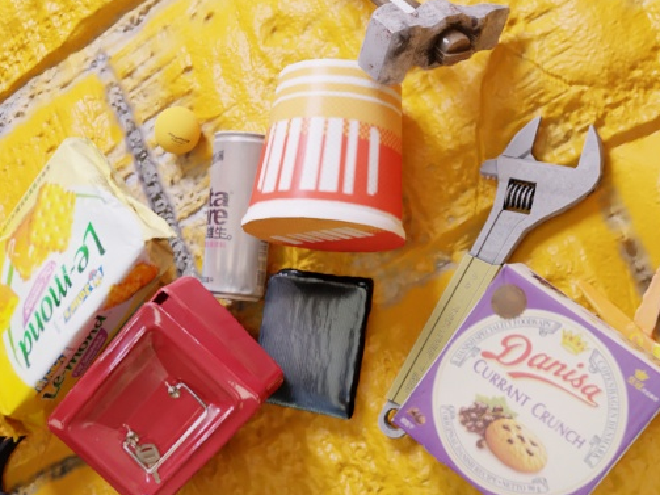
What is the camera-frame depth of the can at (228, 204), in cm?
99.5
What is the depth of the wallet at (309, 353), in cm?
97.8
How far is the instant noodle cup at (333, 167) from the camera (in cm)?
92.1
